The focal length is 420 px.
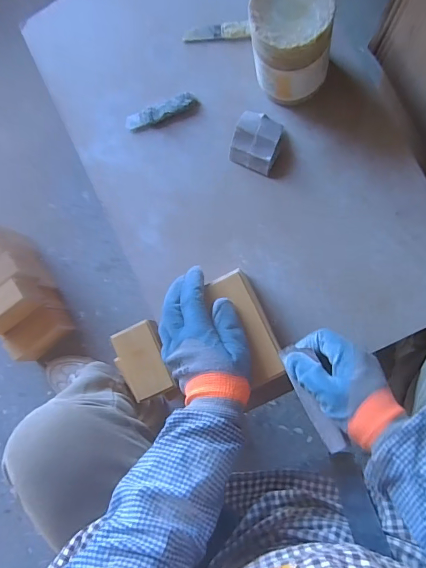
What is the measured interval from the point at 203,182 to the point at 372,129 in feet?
0.705

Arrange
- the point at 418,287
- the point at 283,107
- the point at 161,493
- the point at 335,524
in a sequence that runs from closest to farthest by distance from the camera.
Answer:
1. the point at 161,493
2. the point at 335,524
3. the point at 418,287
4. the point at 283,107

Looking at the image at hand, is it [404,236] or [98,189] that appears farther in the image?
[98,189]

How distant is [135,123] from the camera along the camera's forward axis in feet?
1.851

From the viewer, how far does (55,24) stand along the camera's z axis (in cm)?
59.5

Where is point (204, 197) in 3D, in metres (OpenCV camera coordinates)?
(-0.009, -0.106, 0.542)

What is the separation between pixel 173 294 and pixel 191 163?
0.599 feet

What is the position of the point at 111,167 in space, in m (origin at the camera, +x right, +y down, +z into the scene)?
(-0.130, -0.147, 0.564)

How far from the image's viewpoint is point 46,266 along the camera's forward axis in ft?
3.159

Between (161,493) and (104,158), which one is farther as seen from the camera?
(104,158)

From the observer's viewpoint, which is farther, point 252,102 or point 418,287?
point 252,102

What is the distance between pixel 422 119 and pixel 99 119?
41.0cm

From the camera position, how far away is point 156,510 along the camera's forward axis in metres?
0.339

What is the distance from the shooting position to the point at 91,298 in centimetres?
95.7

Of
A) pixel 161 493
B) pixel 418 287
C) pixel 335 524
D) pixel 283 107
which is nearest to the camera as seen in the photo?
pixel 161 493

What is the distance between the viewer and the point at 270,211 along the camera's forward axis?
1.699 feet

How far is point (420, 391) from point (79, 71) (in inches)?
22.63

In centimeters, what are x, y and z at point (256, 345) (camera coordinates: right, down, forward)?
(4.8, 6.7, 45.2)

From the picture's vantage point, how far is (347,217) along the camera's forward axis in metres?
0.498

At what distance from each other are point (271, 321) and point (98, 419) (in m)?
0.229

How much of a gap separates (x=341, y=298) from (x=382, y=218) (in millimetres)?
104

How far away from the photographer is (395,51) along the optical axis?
0.547 metres

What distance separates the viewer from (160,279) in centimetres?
53.7
